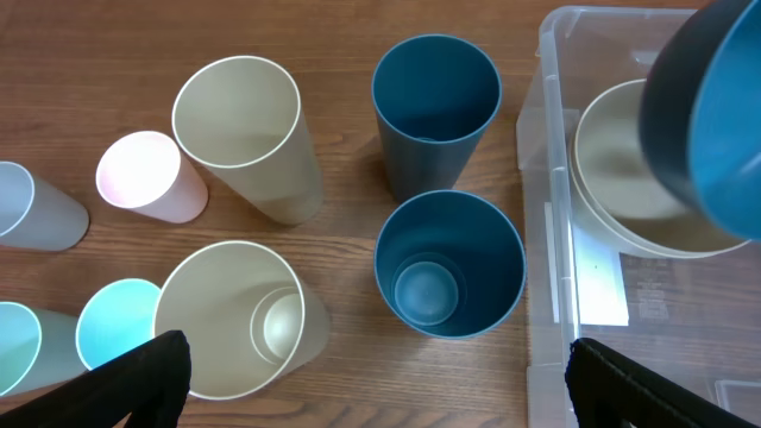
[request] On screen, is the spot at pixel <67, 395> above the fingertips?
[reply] no
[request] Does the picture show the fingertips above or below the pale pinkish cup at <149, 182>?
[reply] below
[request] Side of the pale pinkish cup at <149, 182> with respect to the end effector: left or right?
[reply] left
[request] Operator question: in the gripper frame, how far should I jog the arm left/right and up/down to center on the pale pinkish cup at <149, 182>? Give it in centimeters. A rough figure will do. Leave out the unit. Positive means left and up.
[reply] (+22, -6)
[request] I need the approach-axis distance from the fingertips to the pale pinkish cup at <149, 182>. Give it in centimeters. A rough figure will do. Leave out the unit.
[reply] 27
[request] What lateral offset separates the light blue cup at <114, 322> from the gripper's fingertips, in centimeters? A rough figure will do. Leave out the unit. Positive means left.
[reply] +23
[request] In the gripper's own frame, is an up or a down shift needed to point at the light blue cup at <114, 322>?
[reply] down
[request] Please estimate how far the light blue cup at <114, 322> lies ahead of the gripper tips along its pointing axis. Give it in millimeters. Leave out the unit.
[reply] 188
